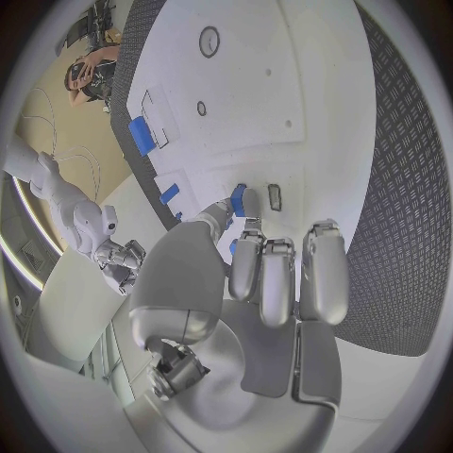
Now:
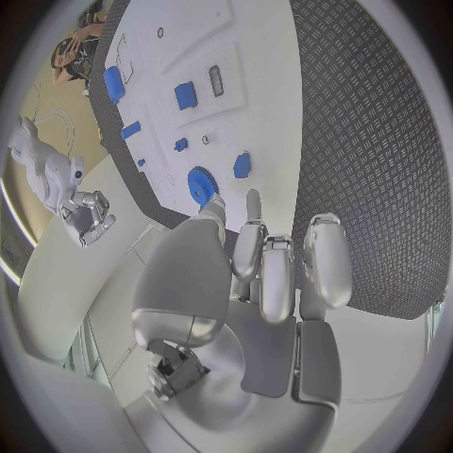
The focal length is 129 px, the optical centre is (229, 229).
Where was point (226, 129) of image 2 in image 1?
[278, 230]
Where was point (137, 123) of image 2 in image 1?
[174, 185]
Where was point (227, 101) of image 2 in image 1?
[285, 218]
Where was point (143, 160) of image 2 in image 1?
[181, 213]
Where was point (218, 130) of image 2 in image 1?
[268, 227]
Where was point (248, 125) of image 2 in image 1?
[300, 236]
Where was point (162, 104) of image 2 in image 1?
[205, 180]
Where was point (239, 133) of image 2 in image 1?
[289, 237]
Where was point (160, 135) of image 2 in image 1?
[201, 201]
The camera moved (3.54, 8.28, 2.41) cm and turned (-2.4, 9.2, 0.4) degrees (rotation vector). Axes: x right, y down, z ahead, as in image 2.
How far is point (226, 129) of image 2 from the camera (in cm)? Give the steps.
In image 1: (278, 230)
Lens distortion: too large to triangulate
Depth by eye ≈ 12.6 cm
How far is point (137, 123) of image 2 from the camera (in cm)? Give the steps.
In image 1: (174, 185)
Lens distortion: too large to triangulate
Depth by eye ≈ 16.3 cm
